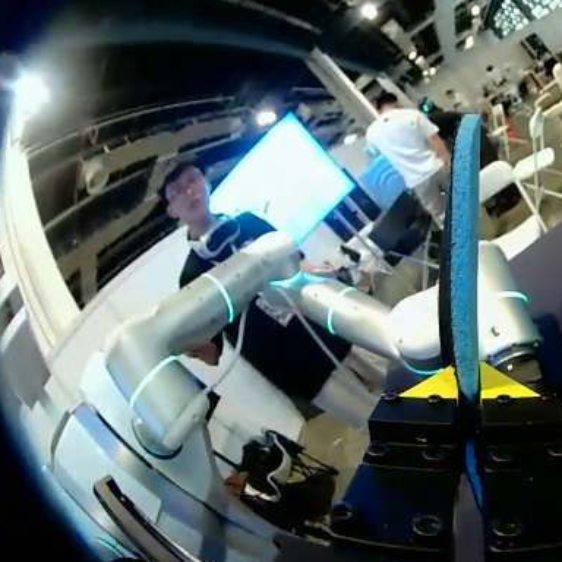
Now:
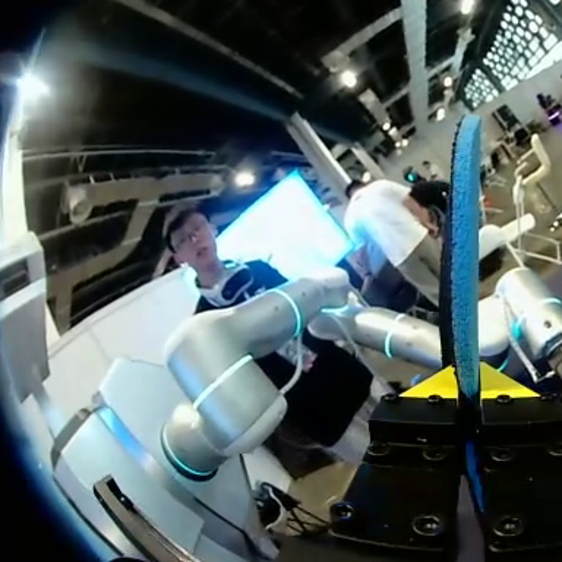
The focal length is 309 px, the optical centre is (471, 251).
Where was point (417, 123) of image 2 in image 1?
[445, 52]
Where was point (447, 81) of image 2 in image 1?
[474, 9]
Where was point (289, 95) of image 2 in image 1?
[306, 32]
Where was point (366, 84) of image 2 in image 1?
[388, 14]
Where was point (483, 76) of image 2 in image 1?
[513, 5]
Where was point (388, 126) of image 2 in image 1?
[414, 55]
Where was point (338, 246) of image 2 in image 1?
[338, 189]
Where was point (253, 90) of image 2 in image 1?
[265, 32]
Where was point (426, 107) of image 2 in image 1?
[454, 35]
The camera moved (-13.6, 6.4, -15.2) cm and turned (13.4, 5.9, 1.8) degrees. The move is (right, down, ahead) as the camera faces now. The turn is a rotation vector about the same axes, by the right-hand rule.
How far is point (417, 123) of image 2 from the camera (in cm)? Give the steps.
Match in image 1: (445, 52)
Lens distortion: too large to triangulate
Depth by eye: about 720.8 cm
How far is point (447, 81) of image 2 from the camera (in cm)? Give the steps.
Match in image 1: (474, 9)
Lens distortion: too large to triangulate
Depth by eye: about 701.1 cm
